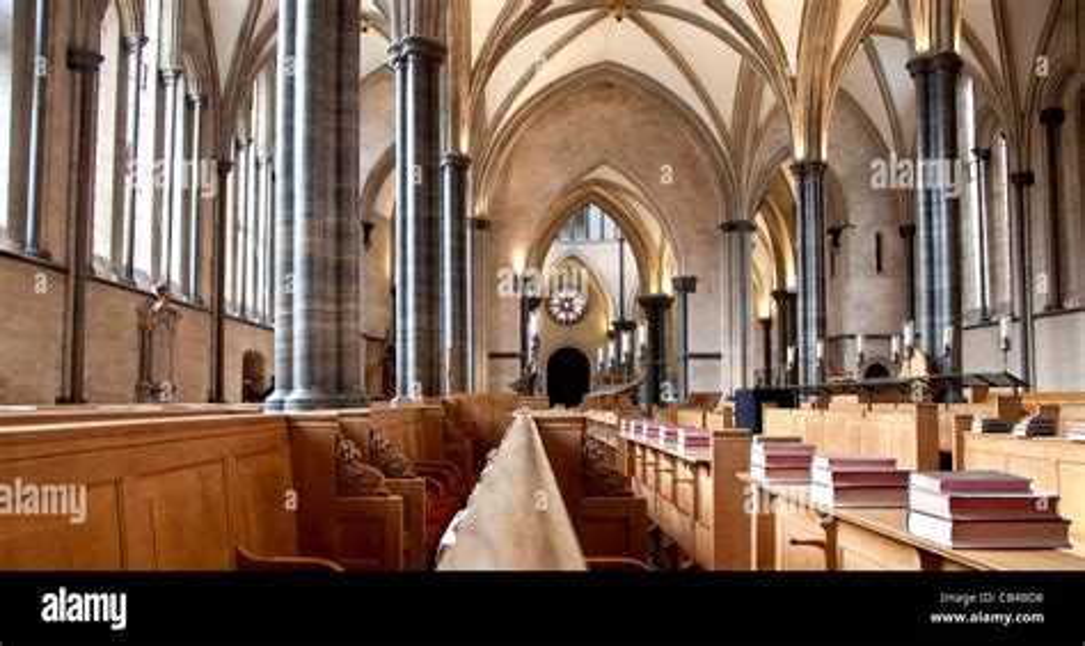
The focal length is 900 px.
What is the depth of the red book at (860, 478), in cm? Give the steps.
Endpoints: (812, 476), (908, 478)
True span ≈ 35.3 cm
Span in the image = √((908 - 812)² + (478 - 476)²) = 96 px
Distance from the camera = focal length · true span / span in the image = 900 · 35.3 / 96 = 330.9 cm
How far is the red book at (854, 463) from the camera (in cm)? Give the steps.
Endpoints: (811, 462), (897, 462)
True span ≈ 32.2 cm
Span in the image = 897 - 811 = 86 px
Distance from the camera = focal length · true span / span in the image = 900 · 32.2 / 86 = 337.0 cm
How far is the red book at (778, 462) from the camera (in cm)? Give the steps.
Endpoints: (752, 462), (811, 461)
True span ≈ 28.0 cm
Span in the image = √((811 - 752)² + (462 - 461)²) = 59 px
Distance from the camera = focal length · true span / span in the image = 900 · 28.0 / 59 = 427.1 cm
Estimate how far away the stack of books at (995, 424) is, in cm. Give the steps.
Endpoints: (971, 425), (1014, 425)
True span ≈ 34.4 cm
Span in the image = 1014 - 971 = 43 px
Distance from the camera = focal length · true span / span in the image = 900 · 34.4 / 43 = 720.0 cm
